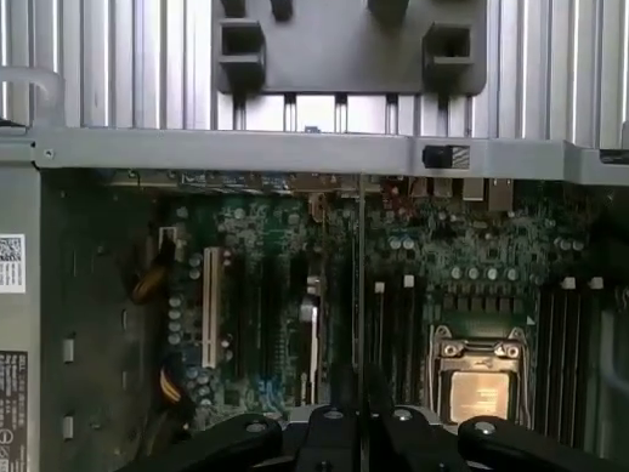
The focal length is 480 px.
quick q: the processor at pixel x=477, y=394 farther from cam than point x=242, y=149? Yes or no?
yes
In this picture, how far from the camera is the grey fixture plate at pixel x=334, y=39 in m?
From the viewpoint of this photo, the grey fixture plate at pixel x=334, y=39 is 0.361 meters away.
From this vantage point, how far off is the motherboard at pixel x=260, y=288 in m?
The motherboard at pixel x=260, y=288 is at a depth of 0.353 meters.
